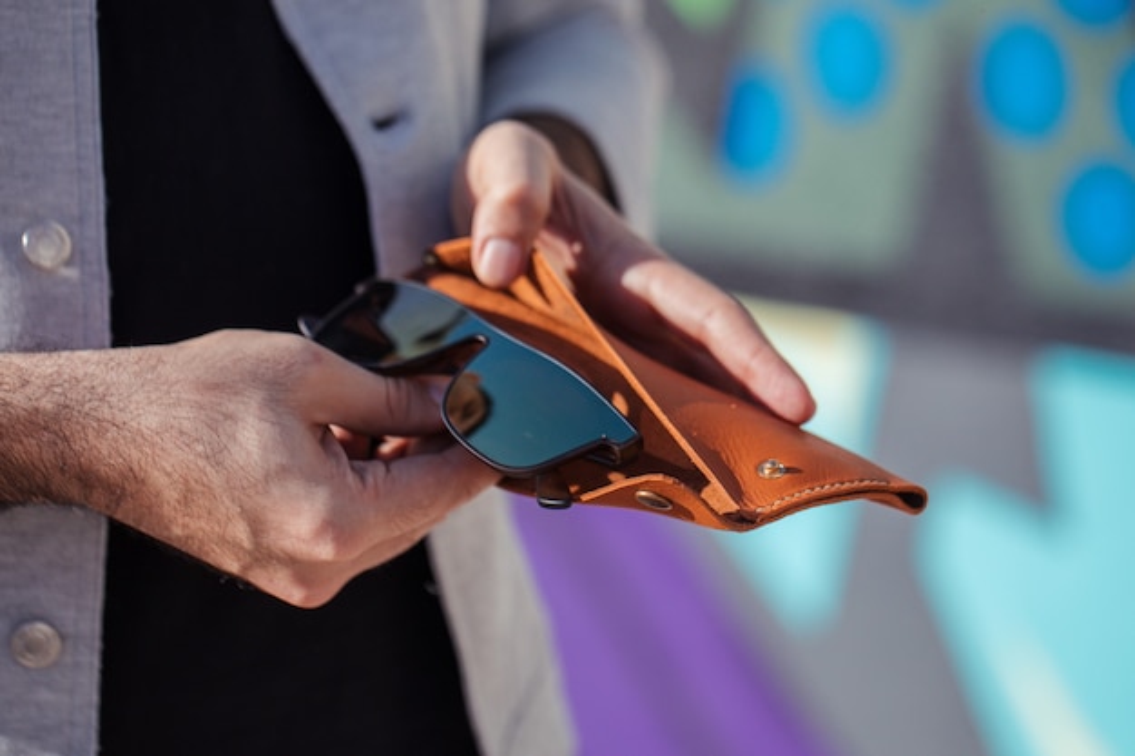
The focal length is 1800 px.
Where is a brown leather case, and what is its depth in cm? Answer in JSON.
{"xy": [669, 417], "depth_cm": 54.7}
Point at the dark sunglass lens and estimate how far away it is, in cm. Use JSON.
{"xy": [530, 412], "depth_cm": 56.1}
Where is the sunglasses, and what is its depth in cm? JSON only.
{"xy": [485, 378], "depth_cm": 57.4}
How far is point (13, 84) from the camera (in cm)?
57.6
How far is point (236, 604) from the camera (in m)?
0.626
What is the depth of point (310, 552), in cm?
53.3
